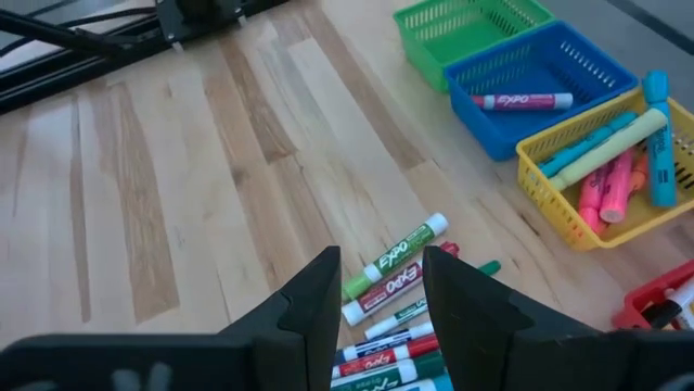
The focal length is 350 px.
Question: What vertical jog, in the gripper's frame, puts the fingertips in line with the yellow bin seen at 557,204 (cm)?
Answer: The TCP, moving up or down in gripper coordinates to center on the yellow bin seen at 557,204, needs to go 5.7 cm down.

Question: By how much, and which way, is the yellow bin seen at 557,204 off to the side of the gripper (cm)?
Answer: Relative to the jaws, the side-to-side position of the yellow bin seen at 557,204 is 17.1 cm to the right.

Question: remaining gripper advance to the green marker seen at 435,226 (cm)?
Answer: The green marker seen at 435,226 lies ahead of the gripper tips, along the gripper axis, by 21.0 cm.

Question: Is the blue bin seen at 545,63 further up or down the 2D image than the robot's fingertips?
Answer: In the 2D image, the blue bin seen at 545,63 appears further up.

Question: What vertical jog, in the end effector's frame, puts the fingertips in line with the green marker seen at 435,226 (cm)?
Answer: The gripper's vertical error to the green marker seen at 435,226, expressed in its own frame, is 8.8 cm down.

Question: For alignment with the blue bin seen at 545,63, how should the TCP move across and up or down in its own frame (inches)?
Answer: To center the blue bin seen at 545,63 on the tool axis, the gripper moves 8.9 in to the right and 2.3 in up.

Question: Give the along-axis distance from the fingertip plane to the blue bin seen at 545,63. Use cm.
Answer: Ignoring sideways offset, the blue bin seen at 545,63 is ahead of the fingertips along the gripper's pointing direction by 35.3 cm.

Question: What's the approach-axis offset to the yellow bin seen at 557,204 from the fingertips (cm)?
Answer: The approach depth from the fingertips to the yellow bin seen at 557,204 is about 18.8 cm.

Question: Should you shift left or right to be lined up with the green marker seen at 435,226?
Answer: Relative to my fingers, the green marker seen at 435,226 is on my right.

